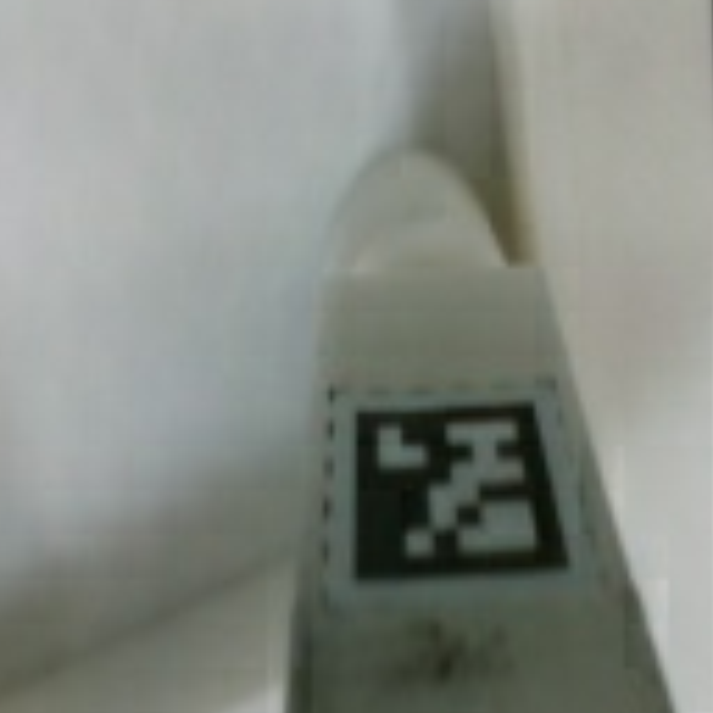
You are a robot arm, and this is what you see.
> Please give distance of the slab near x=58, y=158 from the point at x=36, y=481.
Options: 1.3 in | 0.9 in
1.3 in
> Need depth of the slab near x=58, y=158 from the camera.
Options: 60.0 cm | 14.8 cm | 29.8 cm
14.8 cm
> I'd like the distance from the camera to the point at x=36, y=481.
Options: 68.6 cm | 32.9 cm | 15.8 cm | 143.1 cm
15.8 cm
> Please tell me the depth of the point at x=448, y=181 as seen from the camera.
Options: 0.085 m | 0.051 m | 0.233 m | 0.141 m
0.141 m
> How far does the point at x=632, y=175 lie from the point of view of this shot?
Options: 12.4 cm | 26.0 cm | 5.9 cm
12.4 cm
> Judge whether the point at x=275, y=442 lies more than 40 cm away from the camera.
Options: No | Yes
No
